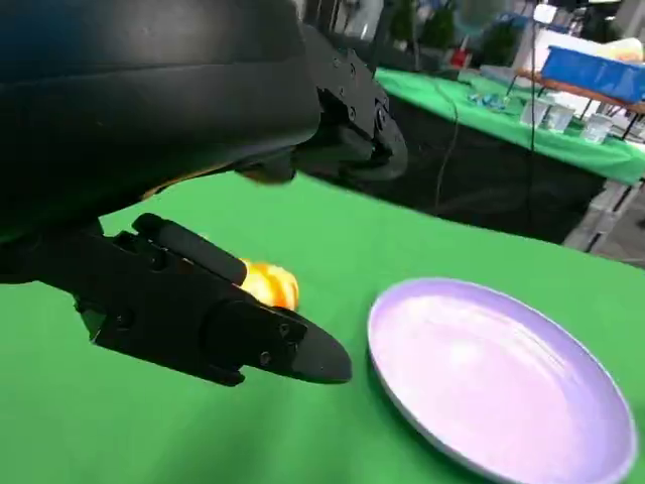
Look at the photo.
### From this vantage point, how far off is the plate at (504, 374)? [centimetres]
32 cm

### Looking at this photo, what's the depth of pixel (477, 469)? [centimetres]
23 cm

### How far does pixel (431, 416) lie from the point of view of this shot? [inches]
11 in

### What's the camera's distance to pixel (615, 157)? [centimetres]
86 cm

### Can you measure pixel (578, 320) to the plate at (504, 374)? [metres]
0.16 m

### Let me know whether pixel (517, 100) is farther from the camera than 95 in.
no

